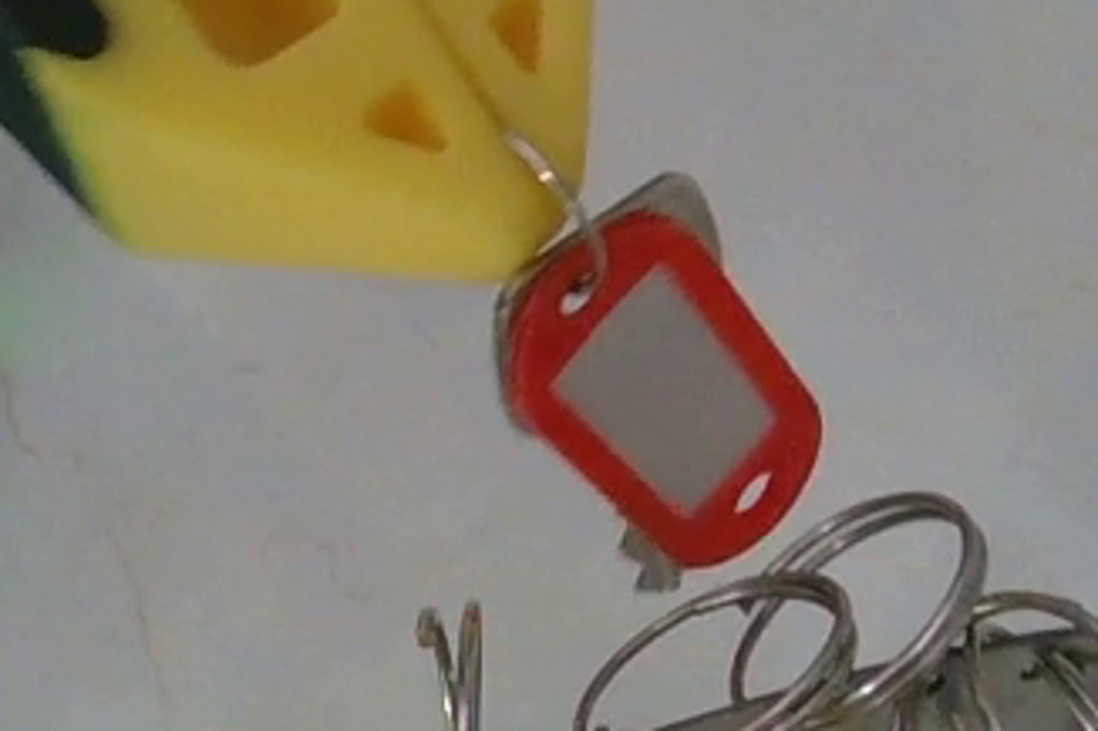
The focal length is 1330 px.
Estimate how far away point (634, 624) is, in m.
0.273
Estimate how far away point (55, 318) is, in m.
0.415
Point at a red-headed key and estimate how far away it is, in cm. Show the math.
Position in the image: (641, 358)
Edge pixels: (581, 471), (745, 306)
Apparent size = √((745 − 581)² + (471 − 306)²) = 233 px
Real size ≈ 2.0 cm
Depth = focal length × real size / apparent size = 1330 × 2.0 / 233 = 11.4 cm
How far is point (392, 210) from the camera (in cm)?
10.0
